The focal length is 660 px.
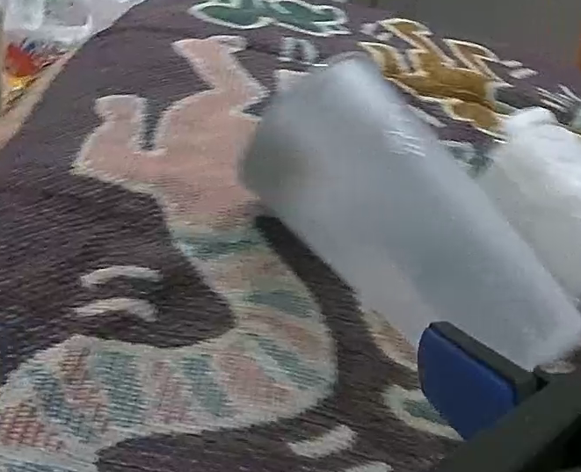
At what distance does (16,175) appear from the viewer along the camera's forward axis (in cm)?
29.0

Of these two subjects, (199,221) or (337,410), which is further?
(199,221)

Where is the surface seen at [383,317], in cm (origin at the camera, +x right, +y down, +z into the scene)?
(4.1, 3.6, 28.4)

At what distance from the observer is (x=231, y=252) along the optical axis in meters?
0.289

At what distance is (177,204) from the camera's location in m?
0.300

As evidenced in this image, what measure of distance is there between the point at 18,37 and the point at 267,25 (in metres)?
1.177

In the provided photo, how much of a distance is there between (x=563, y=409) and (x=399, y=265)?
16.5 cm

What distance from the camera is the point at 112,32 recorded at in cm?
43.4

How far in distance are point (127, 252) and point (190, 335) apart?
4.8cm

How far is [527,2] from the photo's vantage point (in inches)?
67.08

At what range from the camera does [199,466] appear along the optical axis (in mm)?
209

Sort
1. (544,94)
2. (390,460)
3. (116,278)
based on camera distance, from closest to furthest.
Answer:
(390,460), (116,278), (544,94)

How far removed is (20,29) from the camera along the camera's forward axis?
1396 millimetres

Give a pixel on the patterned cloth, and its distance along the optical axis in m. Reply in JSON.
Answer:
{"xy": [144, 288], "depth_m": 0.259}

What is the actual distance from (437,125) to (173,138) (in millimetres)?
179

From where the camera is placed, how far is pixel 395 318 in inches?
10.28

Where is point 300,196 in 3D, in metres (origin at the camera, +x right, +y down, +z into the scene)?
(0.004, -0.016, 0.265)

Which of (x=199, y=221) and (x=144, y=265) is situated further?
(x=199, y=221)
